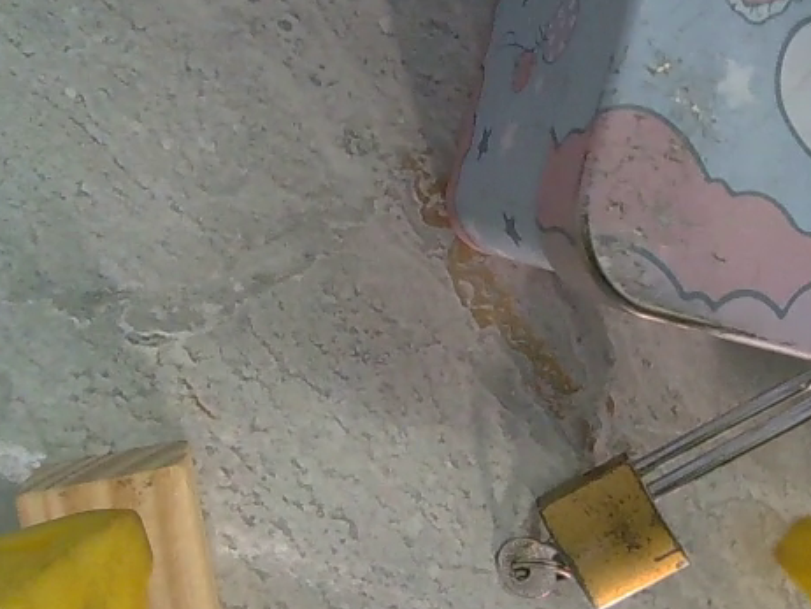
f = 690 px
(1) If a sheet slid horizontally across the camera's lens and covered the wooden block seen at (x=181, y=580) before the small brass padlock seen at (x=615, y=534), which side did it come in from, left or right? Answer in JSON.
Solution: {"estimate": "left"}
(2) Assuming the lens faces north, is the wooden block seen at (x=181, y=580) east or west of the small brass padlock seen at (x=615, y=534)? Answer in JSON.
Solution: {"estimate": "west"}
